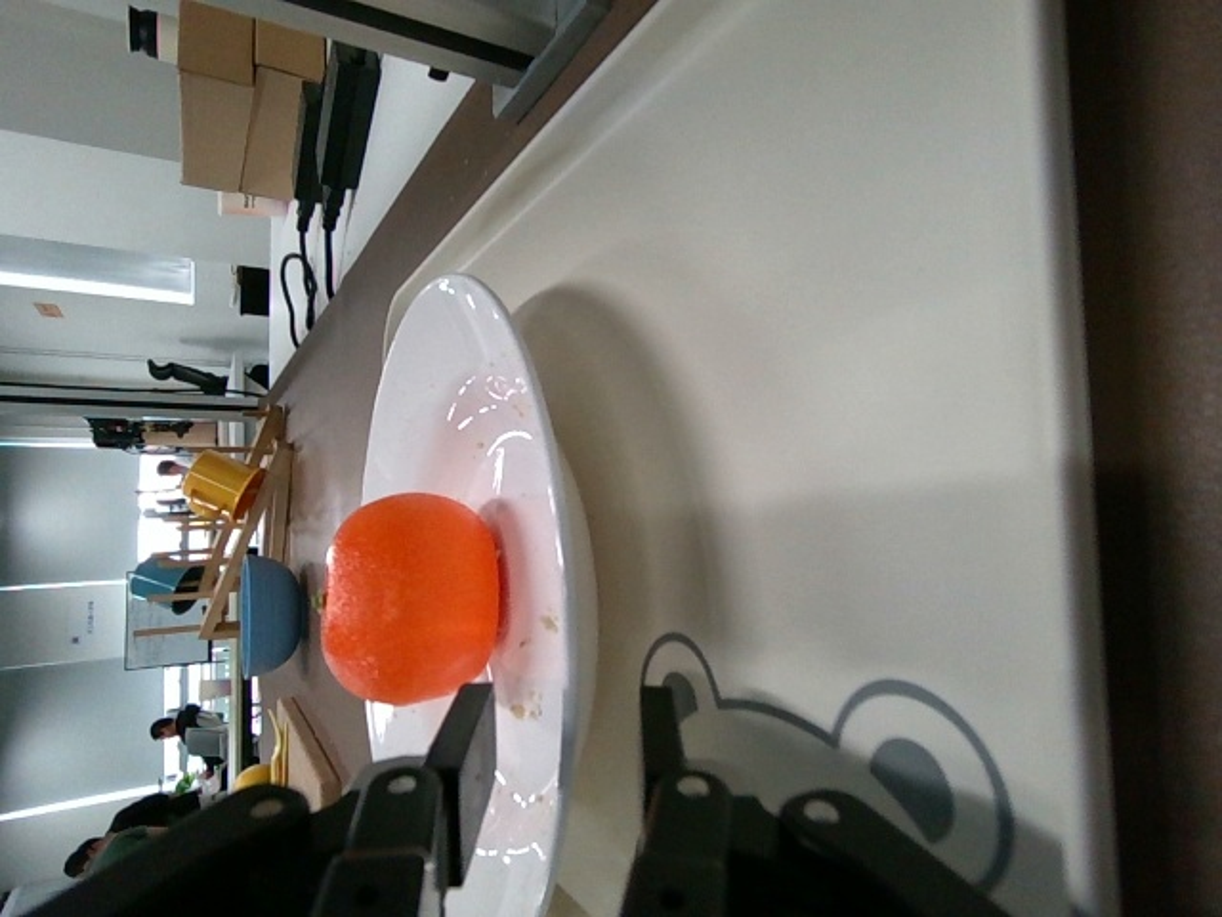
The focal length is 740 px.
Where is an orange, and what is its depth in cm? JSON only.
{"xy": [413, 581], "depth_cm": 23.7}
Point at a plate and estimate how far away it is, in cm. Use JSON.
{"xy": [461, 428], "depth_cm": 29.1}
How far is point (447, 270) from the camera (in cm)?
34.7
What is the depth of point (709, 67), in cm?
17.6
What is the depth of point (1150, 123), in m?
0.098
